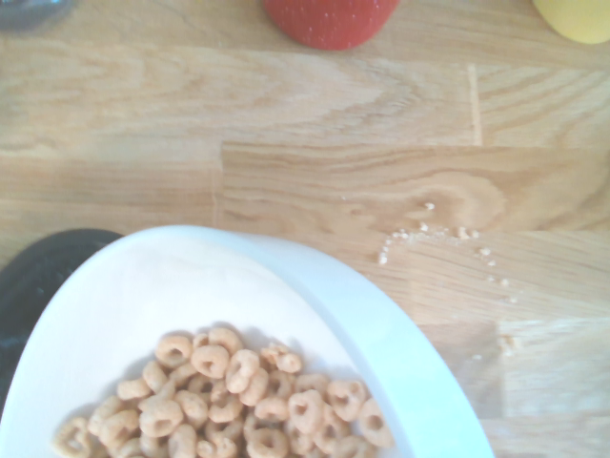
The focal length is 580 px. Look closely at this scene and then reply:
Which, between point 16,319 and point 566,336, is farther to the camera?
point 566,336

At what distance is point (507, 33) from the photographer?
1.150ft

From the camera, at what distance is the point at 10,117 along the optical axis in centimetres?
28.6

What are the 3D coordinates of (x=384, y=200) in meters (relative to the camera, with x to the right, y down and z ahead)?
(0.043, -0.013, 0.322)

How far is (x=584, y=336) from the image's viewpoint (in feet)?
1.10

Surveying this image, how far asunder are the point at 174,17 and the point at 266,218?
0.387 feet

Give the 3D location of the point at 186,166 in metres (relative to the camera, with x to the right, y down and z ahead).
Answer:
(-0.062, -0.030, 0.300)

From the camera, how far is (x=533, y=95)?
350 mm

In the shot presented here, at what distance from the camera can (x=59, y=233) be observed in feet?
0.91

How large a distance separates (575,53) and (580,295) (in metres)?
0.15

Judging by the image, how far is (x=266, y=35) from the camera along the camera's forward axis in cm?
31.8

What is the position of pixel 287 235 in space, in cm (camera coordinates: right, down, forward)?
(-1.0, 0.5, 30.6)

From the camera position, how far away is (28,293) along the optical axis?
0.877 feet

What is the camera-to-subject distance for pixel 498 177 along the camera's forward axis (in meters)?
0.34

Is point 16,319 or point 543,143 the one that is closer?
point 16,319

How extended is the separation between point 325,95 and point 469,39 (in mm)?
97

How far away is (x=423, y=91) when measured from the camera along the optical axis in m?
0.34

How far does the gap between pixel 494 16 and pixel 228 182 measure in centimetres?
19.1

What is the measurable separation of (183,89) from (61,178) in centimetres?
7.7

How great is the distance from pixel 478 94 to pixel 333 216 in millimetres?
117

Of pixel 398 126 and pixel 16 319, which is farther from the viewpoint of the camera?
pixel 398 126
